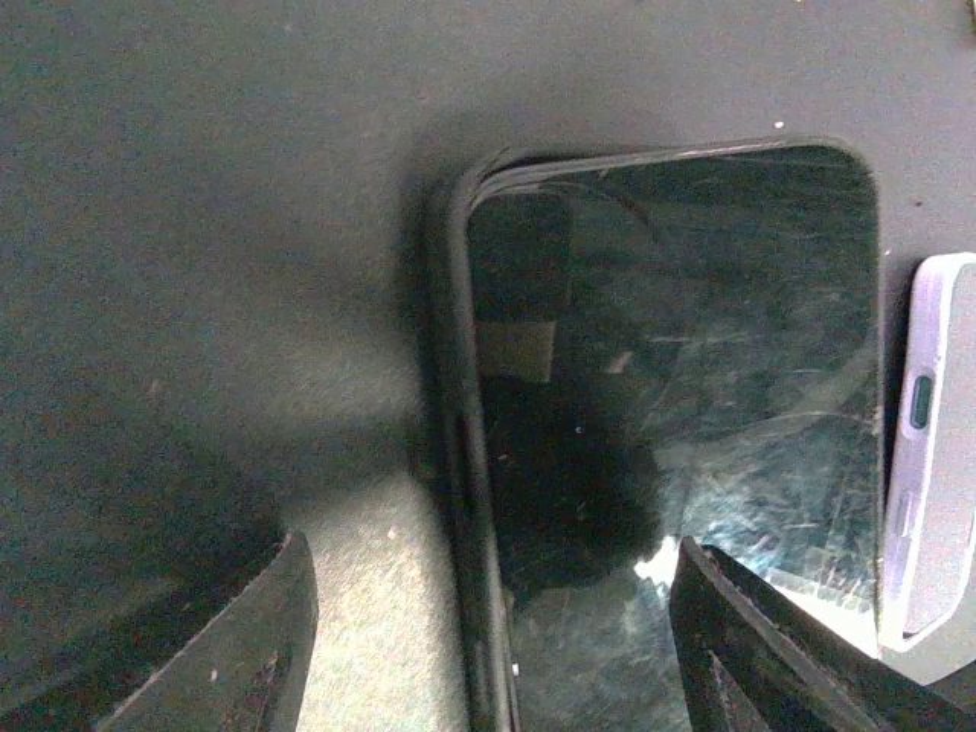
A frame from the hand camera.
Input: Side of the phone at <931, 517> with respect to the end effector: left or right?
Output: right
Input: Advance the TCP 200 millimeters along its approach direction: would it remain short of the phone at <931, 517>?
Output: nope
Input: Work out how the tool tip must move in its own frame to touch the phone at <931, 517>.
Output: right by 164 millimeters, then down by 75 millimeters, then forward by 108 millimeters
